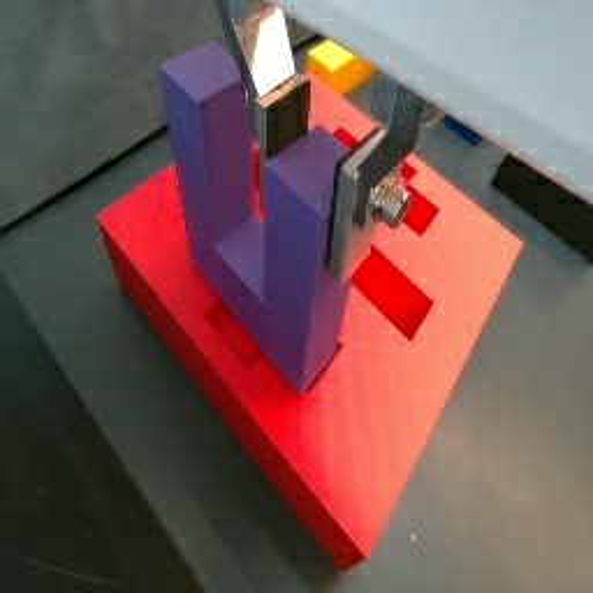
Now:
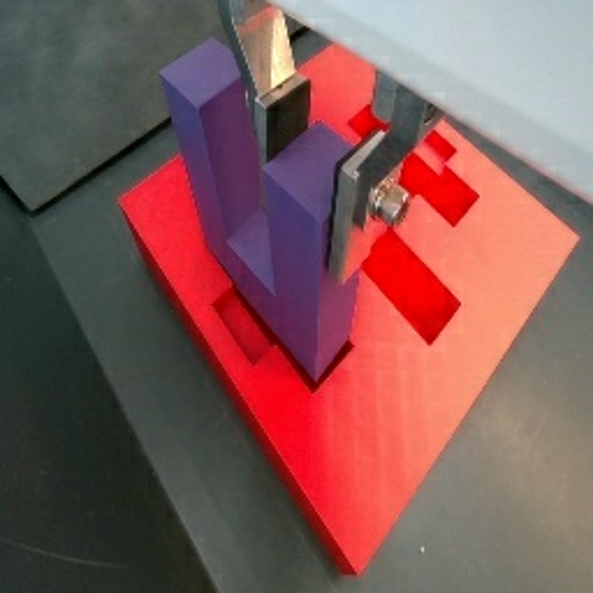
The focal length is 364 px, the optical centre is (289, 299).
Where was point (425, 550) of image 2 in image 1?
[415, 538]
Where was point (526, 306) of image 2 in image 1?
[488, 302]
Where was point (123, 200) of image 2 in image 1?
[102, 216]
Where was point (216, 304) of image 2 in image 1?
[205, 314]
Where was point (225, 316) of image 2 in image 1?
[214, 327]
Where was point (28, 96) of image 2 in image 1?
out of view
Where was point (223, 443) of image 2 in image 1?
[213, 458]
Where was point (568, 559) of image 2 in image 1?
[537, 527]
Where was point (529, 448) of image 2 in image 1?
[496, 433]
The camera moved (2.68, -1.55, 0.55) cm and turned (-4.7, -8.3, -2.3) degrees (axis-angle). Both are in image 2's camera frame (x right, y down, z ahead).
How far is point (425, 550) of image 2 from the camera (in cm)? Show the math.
Match in image 1: (415, 538)
Lens distortion: small, but non-square pixels can throw off triangulation
Depth ≈ 22.0 cm
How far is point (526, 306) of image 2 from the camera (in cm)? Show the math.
Match in image 1: (488, 302)
Lens distortion: small
Corrected for the turn = (488, 302) rotated by (4.7, 8.3, 2.3) degrees = (564, 281)
Parallax in x = 564 - 526 = 38 px
Pixels from centre = 564 - 289 = 275 px
Depth = (focal length * move right - pixels from centre * move ahead) / parallax = (364 * 2.68 - 275 * 0.55) / 38 = (975.52 - 151.25) / 38 = 824.27 / 38 = 21.7 cm
